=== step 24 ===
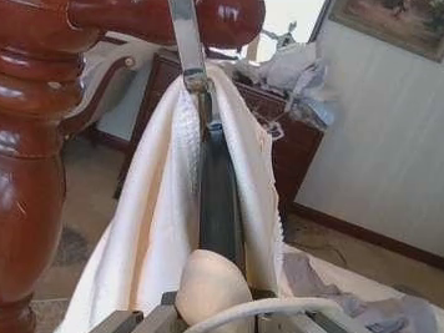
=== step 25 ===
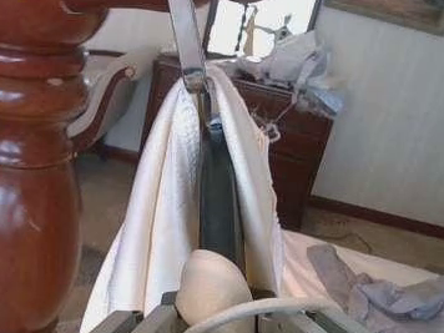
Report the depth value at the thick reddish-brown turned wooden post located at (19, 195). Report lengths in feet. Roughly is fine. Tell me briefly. Approximately 1 foot.
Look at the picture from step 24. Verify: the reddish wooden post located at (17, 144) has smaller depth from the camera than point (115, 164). Yes
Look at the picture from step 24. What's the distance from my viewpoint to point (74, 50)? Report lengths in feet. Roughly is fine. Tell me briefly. Approximately 1 foot.
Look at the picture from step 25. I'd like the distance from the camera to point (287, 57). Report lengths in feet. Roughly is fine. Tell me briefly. Roughly 10 feet from the viewpoint.
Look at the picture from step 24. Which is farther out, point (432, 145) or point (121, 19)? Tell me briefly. Point (432, 145) lies farther out.
